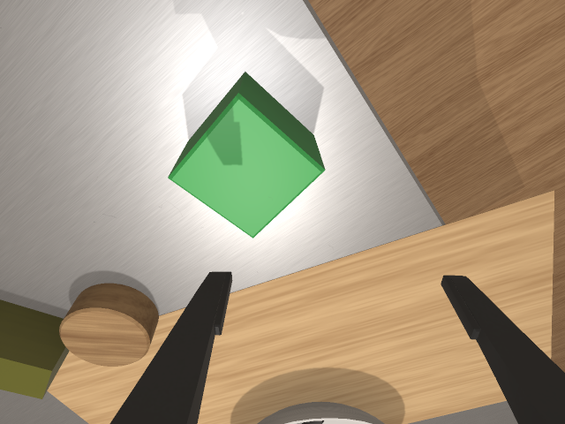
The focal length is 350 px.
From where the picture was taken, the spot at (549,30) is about 79.8 cm away.
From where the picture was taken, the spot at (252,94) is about 14.2 cm away.
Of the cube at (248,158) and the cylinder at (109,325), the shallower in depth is the cube.
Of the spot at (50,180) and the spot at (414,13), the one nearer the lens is the spot at (50,180).
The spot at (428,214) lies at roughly 21.0 cm from the camera.
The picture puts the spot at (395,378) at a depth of 29.3 cm.
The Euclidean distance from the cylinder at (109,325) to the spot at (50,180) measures 9.1 cm.
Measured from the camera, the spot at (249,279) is 23.2 cm away.
